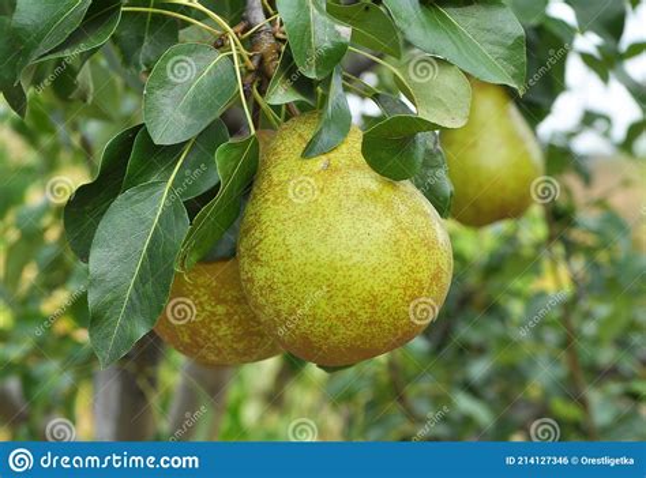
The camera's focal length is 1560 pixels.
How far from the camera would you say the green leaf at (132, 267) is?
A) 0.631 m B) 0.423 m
A)
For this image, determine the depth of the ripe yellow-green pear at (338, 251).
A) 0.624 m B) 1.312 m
A)
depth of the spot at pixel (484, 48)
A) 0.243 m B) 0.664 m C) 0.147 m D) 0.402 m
B)
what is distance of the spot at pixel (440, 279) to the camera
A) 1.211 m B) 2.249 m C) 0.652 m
C)
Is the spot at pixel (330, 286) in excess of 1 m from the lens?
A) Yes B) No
B)
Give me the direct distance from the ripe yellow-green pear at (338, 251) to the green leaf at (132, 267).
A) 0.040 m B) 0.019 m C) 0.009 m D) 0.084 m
D)
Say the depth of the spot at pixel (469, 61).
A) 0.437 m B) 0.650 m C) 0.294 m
B)
